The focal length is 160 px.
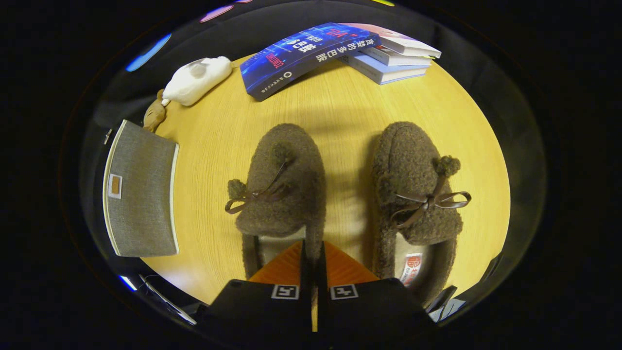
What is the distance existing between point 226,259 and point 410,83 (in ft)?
1.57

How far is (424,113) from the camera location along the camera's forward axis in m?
0.19

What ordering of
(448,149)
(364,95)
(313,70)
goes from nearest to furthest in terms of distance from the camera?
(448,149) → (364,95) → (313,70)

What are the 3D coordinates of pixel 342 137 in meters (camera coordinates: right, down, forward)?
(0.036, -0.066, 0.201)

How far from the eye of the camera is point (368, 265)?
16.3 cm

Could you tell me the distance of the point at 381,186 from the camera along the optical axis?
0.440 ft

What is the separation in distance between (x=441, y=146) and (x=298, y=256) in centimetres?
24.4

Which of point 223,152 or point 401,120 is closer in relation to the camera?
point 401,120

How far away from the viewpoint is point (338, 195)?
0.613 ft

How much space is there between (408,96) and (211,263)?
474 mm

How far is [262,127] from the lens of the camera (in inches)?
8.92

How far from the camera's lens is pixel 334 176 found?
0.632 feet

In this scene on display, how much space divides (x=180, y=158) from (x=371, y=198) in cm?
38.8

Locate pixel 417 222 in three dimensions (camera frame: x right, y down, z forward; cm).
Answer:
(8.5, 3.9, 10.9)

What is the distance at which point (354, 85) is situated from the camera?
0.714 feet

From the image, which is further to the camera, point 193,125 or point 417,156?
point 193,125

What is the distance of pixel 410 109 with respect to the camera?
193 millimetres
